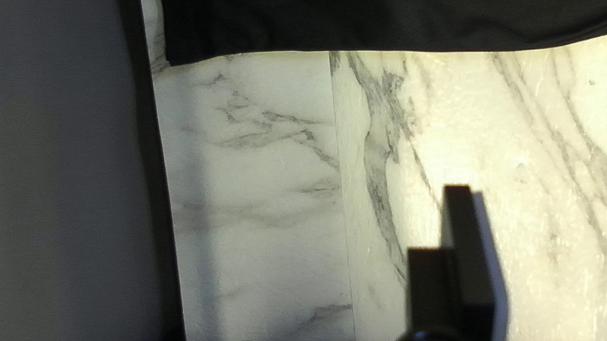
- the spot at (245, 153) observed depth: 61 cm
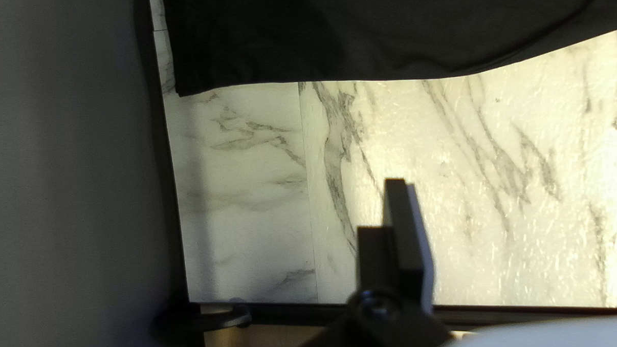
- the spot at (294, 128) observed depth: 58 cm
